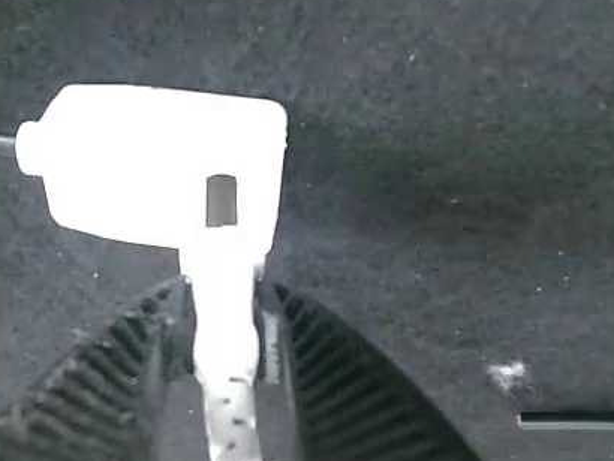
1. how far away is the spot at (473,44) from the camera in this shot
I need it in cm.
12.5cm
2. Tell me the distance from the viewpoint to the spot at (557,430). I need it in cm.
19.3cm
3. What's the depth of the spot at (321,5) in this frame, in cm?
12.4cm
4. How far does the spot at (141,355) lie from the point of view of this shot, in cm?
10.7cm
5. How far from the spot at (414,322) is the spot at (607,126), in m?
0.066m
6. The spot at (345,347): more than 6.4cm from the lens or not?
yes
